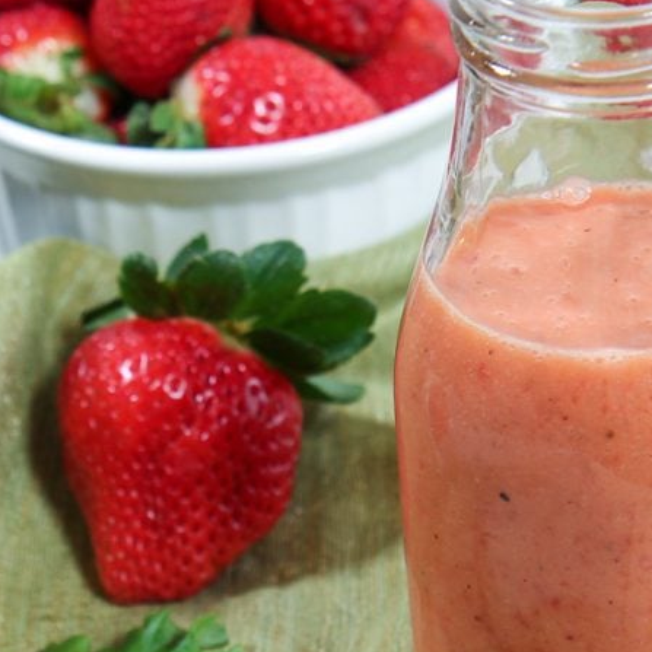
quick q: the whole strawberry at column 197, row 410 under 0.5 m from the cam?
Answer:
Yes.
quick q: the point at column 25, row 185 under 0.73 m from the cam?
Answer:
Yes.
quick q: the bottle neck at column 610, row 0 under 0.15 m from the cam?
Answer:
No.
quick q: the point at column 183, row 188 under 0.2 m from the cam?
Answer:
No.
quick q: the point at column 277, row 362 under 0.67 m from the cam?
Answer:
Yes.
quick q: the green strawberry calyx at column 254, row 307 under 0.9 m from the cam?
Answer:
Yes.
